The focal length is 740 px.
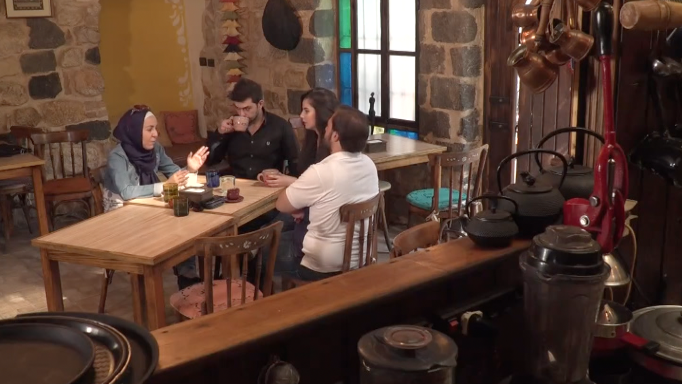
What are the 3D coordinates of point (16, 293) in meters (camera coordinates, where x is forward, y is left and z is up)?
(4.37, 1.91, -0.59)

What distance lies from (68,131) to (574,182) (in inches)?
157

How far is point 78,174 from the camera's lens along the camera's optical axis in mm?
5965

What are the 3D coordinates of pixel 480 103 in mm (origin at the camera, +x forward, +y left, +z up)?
(4770, -893, 567)

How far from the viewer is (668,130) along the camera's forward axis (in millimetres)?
2229

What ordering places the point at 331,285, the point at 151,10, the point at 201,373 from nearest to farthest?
1. the point at 201,373
2. the point at 331,285
3. the point at 151,10

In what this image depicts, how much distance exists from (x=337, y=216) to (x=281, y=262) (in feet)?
2.02

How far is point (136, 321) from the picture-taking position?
3.07 meters

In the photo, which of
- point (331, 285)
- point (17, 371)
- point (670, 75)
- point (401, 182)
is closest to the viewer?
point (17, 371)

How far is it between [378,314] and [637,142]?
106 cm

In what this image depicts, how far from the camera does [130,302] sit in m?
4.21

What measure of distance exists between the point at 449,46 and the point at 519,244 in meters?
2.94

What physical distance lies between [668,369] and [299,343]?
83cm

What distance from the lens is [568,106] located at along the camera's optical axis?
239 centimetres

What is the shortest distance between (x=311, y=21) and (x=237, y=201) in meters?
2.39

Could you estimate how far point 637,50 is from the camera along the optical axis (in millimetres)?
2219

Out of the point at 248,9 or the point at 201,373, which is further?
the point at 248,9

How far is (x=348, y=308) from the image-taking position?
1.63 meters

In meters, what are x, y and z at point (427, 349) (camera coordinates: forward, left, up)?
(1.37, -0.16, -0.29)

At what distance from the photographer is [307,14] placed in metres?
5.56

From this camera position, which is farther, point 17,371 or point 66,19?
point 66,19

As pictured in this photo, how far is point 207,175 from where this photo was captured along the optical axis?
12.3 feet

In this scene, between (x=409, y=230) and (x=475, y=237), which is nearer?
(x=475, y=237)
